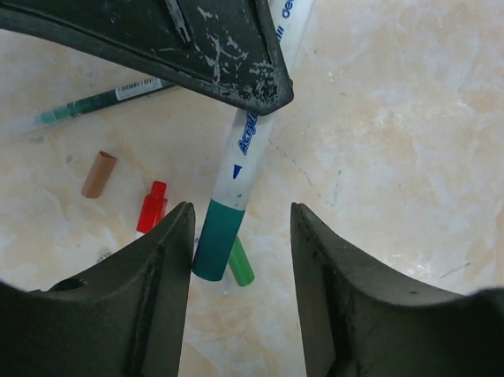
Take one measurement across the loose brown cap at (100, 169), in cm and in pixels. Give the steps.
Physical size ≈ 3.2 cm
Edges: (88, 197), (108, 154)
Size in the image = √((108 - 88)² + (197 - 154)²) = 47 px
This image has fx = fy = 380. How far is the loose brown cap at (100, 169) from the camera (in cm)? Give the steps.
Depth = focal length × physical size / size in the image = 380 × 3.2 / 47 = 25.9 cm
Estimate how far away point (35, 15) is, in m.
0.08
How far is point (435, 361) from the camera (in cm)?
4.3
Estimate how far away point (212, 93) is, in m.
0.10
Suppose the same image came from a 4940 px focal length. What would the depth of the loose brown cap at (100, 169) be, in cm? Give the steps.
Depth = focal length × physical size / size in the image = 4940 × 3.2 / 47 = 336.3 cm
